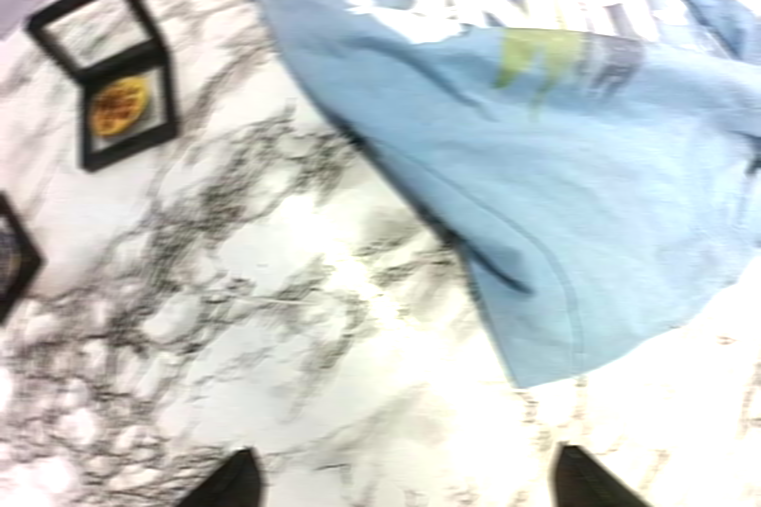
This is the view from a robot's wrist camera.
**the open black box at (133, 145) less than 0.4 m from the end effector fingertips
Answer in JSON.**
{"answer": true}

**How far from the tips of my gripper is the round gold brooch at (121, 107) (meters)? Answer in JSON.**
{"answer_m": 0.252}

